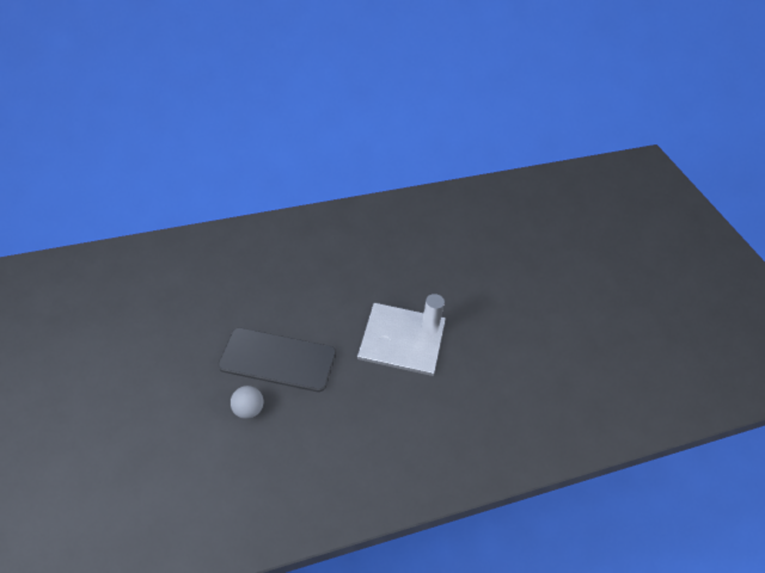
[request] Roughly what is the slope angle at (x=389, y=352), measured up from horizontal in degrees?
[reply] 1°
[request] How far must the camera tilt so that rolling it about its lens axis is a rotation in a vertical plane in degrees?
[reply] 50°
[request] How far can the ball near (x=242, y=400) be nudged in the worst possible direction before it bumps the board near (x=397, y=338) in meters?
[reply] 0.148 m
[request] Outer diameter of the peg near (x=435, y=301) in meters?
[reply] 0.026 m
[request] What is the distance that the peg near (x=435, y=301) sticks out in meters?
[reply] 0.063 m
